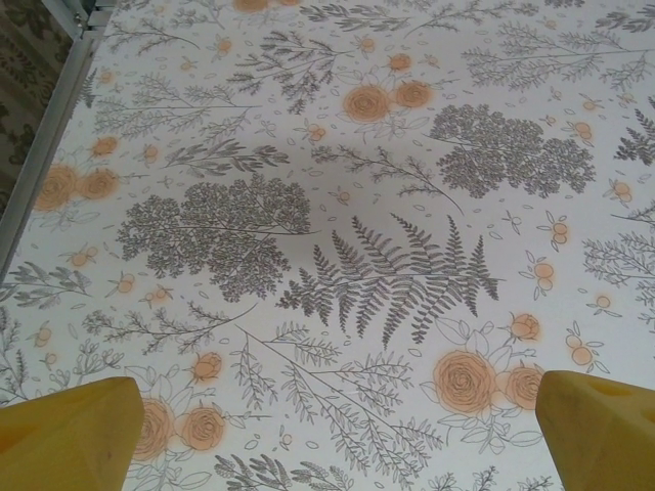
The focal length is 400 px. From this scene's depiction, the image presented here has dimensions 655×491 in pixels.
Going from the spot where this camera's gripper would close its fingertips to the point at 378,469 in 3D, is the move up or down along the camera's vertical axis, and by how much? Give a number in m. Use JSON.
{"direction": "down", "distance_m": 0.105}

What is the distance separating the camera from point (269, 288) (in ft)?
0.969

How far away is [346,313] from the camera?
0.934 ft

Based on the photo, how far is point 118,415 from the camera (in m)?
0.085

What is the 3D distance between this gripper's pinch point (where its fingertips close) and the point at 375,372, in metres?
0.184

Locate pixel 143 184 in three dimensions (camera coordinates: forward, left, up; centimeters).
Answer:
(33.7, 15.9, 5.2)

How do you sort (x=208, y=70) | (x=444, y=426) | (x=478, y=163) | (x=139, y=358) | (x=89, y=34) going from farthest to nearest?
(x=89, y=34) > (x=208, y=70) > (x=478, y=163) > (x=139, y=358) > (x=444, y=426)

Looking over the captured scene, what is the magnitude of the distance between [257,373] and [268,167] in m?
0.165

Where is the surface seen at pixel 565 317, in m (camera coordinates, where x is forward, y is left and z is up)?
(0.272, -0.162, -0.049)

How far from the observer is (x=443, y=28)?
0.376 metres

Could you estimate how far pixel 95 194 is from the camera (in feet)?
1.105

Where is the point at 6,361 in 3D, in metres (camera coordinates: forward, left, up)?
(0.290, 0.238, -0.085)

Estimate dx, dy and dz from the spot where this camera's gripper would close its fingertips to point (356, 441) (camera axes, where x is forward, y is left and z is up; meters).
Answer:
(0.161, -0.015, -0.091)

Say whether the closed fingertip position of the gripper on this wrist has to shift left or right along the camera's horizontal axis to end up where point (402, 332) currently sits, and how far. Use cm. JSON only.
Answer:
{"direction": "right", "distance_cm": 4.8}

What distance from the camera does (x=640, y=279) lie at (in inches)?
10.95

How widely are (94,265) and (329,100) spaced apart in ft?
0.783

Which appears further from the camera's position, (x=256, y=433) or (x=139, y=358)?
(x=139, y=358)

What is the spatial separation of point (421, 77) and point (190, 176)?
221 millimetres

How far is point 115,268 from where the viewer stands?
1.019ft

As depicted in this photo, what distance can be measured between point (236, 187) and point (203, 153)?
48 millimetres

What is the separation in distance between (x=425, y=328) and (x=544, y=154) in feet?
0.573

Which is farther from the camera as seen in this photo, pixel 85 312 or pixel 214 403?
pixel 85 312

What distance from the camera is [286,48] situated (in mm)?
381

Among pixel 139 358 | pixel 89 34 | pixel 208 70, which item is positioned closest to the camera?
pixel 139 358

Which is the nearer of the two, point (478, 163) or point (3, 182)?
point (478, 163)

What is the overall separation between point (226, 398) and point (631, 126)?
380 mm

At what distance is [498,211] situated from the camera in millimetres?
304
